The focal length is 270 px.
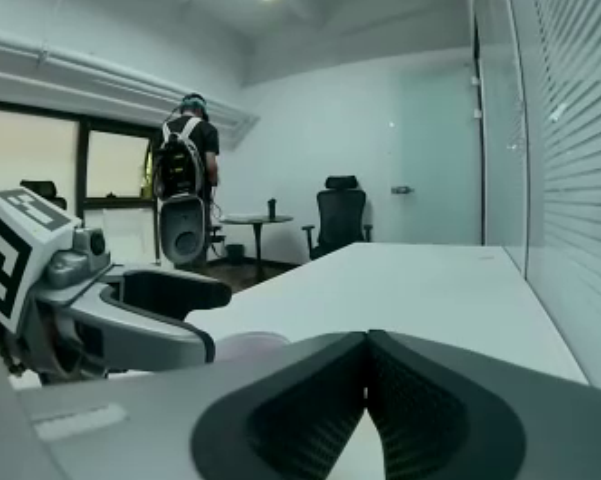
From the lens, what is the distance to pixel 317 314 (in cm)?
51.8

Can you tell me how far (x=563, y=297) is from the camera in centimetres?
32.1

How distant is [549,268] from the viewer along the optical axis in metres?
0.393

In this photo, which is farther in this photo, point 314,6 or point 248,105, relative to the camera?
point 248,105

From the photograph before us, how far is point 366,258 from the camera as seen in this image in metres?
0.917

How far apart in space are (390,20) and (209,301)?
11.614 ft

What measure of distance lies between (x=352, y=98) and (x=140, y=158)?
2748 millimetres

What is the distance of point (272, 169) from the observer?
11.863 feet

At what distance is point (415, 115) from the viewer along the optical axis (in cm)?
244.8

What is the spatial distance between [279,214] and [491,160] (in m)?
2.773

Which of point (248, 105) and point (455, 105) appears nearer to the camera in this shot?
point (455, 105)

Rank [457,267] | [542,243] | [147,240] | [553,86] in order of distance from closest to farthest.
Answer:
[553,86], [542,243], [457,267], [147,240]

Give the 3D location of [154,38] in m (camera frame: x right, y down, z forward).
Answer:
(-1.820, -2.204, 2.622)

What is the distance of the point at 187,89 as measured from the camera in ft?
9.197

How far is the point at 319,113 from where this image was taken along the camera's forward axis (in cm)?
311.1

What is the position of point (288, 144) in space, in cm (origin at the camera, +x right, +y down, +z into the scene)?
(-18.0, -121.8, 341.8)

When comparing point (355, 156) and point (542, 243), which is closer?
point (542, 243)

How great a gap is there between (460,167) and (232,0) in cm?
343.3

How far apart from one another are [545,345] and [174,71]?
3933 millimetres

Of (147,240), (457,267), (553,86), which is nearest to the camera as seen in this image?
(553,86)

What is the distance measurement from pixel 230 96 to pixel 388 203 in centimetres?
273.4

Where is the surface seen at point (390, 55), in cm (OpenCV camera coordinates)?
(92.1, -205.7, 251.1)

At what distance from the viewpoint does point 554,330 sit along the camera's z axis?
29.7 centimetres
